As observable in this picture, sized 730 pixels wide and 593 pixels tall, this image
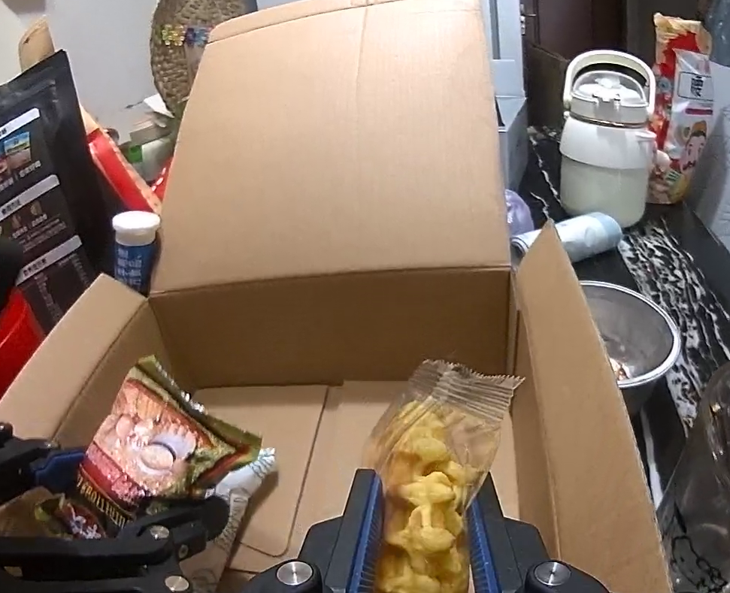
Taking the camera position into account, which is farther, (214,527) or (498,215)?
(498,215)

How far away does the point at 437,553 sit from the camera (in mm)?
97

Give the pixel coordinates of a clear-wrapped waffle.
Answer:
(425,524)

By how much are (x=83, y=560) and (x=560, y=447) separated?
0.154 metres

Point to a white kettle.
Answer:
(604, 143)

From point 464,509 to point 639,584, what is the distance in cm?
4.8

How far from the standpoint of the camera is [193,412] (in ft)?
0.560

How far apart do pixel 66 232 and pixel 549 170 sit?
578 mm

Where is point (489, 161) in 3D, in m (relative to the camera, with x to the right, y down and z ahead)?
(0.071, -0.081, 0.257)

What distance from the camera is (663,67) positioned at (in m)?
0.386

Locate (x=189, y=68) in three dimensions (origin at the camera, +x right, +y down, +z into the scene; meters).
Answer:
(-0.228, -0.296, 0.512)

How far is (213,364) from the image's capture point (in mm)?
315

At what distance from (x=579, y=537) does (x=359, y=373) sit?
0.675 ft

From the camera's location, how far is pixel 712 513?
0.103 metres

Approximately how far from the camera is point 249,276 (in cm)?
27.5

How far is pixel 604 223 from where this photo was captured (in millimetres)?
392

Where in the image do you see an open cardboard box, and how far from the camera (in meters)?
(341, 300), 0.272 meters

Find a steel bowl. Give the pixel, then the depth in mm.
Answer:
[636, 346], 258 mm

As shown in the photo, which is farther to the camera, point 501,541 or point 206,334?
point 206,334

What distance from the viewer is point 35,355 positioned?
0.211 meters

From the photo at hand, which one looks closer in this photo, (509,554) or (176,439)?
(509,554)

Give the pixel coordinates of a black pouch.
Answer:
[10, 180]
